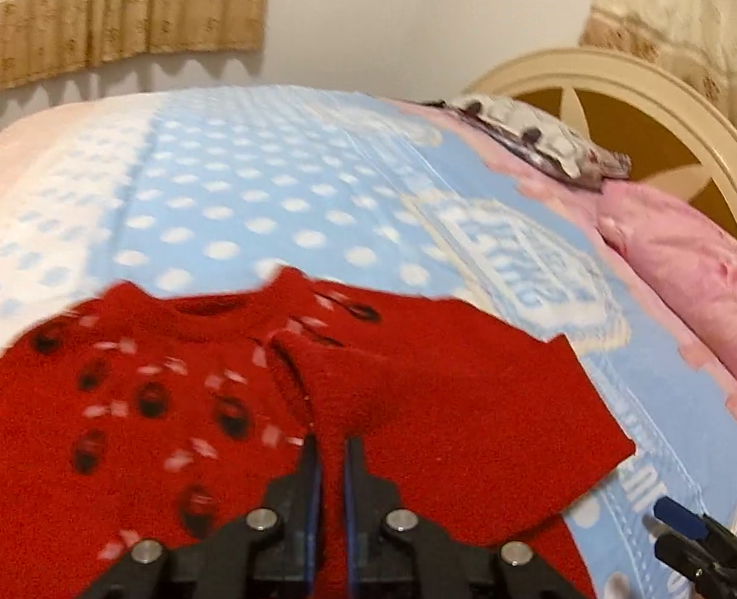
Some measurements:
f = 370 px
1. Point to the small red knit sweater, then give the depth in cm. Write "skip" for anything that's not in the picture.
(113,461), 15.9 cm
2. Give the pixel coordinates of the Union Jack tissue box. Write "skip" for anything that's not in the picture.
skip
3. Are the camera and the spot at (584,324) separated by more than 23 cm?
yes
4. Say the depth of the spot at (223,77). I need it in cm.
164.4
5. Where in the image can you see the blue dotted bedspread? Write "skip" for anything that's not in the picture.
(246,196)
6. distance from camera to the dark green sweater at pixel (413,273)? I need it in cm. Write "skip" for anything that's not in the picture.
skip
